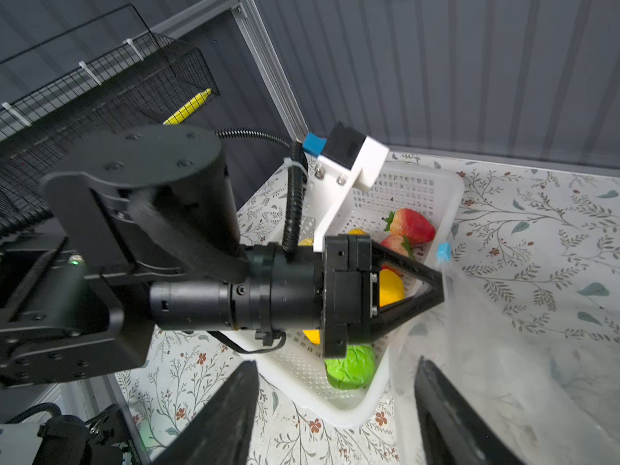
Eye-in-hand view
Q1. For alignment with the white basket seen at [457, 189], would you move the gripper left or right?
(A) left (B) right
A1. (B) right

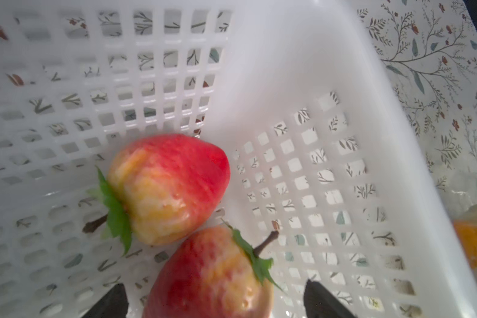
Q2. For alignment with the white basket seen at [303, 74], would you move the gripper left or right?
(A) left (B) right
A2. (B) right

